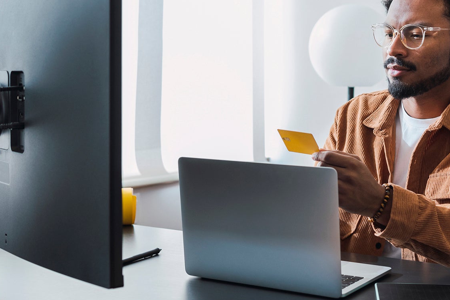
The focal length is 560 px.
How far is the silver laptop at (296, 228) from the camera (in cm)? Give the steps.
Edges: (183, 253), (389, 268)
Actual span ≈ 37.1 cm
Apparent span = √((389 - 183)² + (268 - 253)²) = 207 px
Depth = focal length · actual span / apparent span = 560 · 37.1 / 207 = 100.4 cm
